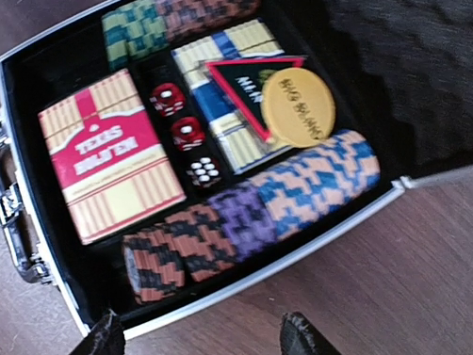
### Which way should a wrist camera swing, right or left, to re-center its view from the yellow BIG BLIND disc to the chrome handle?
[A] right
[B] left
B

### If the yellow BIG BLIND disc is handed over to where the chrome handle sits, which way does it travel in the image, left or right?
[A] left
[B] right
A

